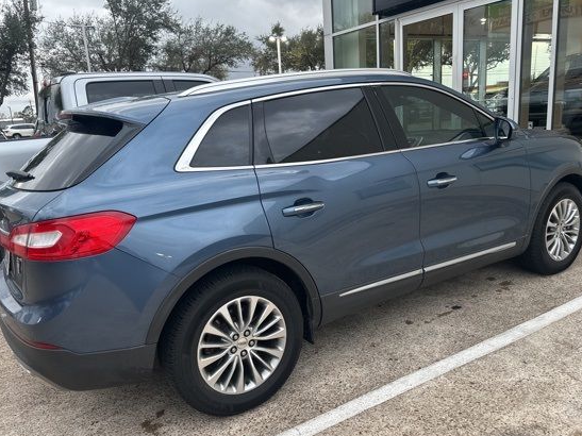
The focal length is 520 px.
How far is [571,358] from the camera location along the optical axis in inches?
122

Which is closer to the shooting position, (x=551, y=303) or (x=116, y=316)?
(x=116, y=316)

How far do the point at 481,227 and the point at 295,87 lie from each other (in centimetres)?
170

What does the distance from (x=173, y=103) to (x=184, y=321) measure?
44.5 inches

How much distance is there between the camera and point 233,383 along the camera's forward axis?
2.73 meters

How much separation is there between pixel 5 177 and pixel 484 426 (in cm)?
440

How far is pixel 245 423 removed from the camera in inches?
107

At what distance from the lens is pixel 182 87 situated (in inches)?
249

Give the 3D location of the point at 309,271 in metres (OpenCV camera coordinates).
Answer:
(0.10, 0.30, 2.88)

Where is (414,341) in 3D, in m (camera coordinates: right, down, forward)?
(0.82, 0.83, 3.46)

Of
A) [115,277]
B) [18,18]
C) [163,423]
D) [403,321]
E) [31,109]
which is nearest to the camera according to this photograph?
[115,277]

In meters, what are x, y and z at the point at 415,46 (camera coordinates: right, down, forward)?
(2.47, -3.41, 10.44)

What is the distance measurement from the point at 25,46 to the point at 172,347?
80.4ft

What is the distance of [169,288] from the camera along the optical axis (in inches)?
95.0

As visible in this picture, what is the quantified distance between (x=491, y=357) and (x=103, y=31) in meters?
30.2

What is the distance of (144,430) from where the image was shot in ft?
8.94

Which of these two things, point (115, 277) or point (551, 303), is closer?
point (115, 277)

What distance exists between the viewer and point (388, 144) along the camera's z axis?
3.30 m

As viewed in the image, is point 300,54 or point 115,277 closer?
point 115,277

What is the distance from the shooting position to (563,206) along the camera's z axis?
433cm

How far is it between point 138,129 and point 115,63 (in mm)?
29812

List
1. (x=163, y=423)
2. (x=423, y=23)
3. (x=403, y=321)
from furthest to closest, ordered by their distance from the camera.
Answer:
(x=423, y=23) > (x=403, y=321) > (x=163, y=423)

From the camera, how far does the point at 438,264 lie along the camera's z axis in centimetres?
350
